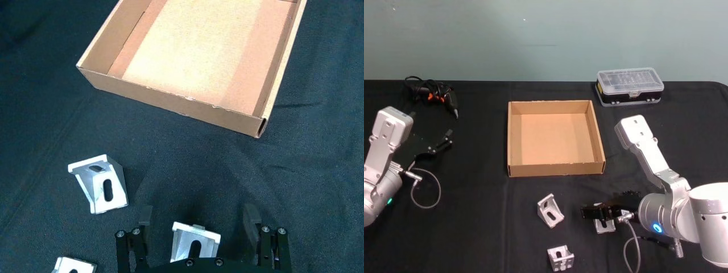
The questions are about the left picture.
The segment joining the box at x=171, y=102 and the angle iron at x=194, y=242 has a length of 131 millimetres.
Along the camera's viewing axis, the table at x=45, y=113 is 263 millimetres out.
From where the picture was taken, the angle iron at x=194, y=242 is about 188 millimetres away.
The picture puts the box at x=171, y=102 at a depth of 225 millimetres.
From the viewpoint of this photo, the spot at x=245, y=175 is 210 millimetres away.
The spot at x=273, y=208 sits 196 millimetres from the camera.
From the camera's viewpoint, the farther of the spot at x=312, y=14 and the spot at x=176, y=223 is the spot at x=312, y=14.
